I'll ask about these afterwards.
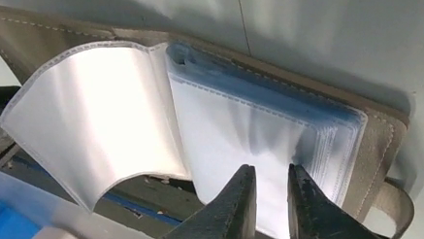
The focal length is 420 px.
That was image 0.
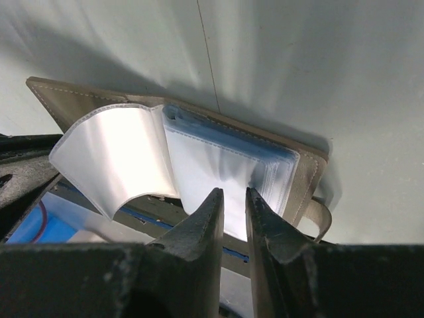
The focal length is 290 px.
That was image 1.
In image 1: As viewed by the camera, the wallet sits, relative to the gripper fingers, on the left.
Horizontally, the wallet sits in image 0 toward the left.
